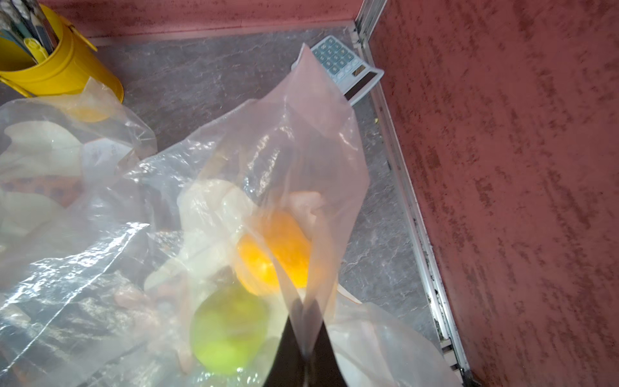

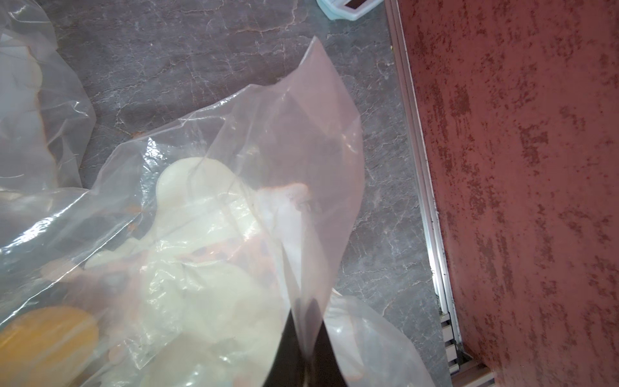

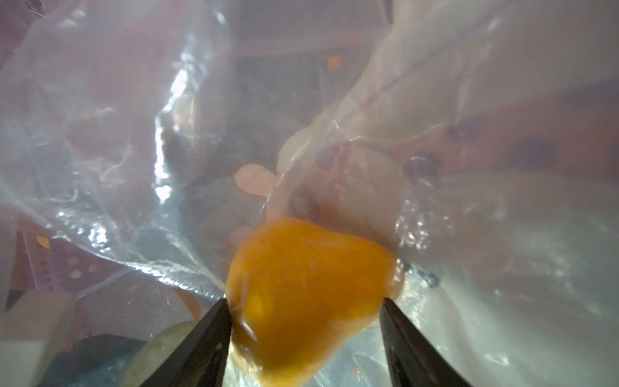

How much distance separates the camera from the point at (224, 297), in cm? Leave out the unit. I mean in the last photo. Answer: 9.7
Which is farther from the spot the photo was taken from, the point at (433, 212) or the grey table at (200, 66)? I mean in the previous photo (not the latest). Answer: point at (433, 212)
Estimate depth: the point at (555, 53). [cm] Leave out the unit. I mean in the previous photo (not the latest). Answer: 20.6
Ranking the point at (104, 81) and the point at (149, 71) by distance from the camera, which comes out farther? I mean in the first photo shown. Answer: point at (149, 71)
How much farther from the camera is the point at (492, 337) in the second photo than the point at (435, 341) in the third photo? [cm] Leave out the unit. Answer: 21.7
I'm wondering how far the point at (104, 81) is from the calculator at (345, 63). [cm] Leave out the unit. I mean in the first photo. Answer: 40.9
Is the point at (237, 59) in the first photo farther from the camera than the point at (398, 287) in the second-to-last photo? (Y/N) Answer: Y
